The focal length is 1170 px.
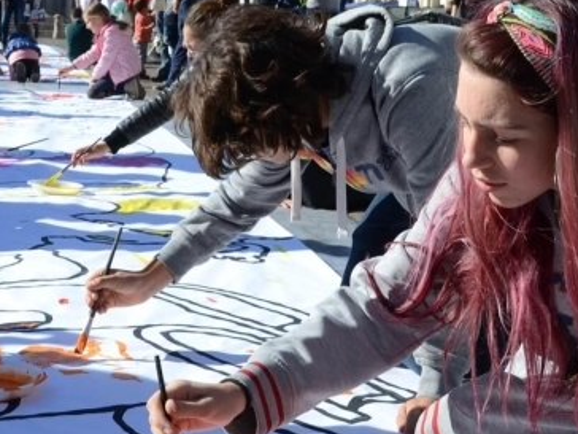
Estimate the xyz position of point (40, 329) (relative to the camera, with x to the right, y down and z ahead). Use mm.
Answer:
(-622, 282, 2926)

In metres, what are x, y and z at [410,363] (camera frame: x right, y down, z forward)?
(0.28, 0.34, 2.82)

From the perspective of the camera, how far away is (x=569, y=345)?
5.84ft

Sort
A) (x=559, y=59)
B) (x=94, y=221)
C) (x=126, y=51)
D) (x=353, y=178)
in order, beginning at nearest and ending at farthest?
(x=559, y=59) < (x=353, y=178) < (x=94, y=221) < (x=126, y=51)

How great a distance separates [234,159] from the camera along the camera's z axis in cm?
215

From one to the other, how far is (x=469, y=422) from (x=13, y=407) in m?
0.97

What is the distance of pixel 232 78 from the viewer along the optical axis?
206cm

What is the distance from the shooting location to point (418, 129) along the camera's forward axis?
2.34 m

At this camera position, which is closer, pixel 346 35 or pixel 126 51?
pixel 346 35

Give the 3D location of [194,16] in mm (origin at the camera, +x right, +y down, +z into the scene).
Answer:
(-286, -608, 3529)

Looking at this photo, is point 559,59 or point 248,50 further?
point 248,50

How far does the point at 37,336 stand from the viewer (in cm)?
287

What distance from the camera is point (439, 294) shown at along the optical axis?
1.86 m

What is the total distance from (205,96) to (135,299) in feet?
1.82

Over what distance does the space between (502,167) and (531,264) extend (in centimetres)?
22

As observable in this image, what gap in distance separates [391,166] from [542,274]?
75 cm

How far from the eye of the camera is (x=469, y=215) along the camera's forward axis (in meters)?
1.78

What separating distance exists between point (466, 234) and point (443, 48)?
72cm

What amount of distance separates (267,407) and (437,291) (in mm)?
339

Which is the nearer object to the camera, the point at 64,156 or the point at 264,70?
the point at 264,70

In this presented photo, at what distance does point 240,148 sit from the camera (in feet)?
6.92

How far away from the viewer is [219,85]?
2.06m

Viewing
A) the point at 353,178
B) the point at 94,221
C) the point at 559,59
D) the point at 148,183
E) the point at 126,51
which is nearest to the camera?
the point at 559,59
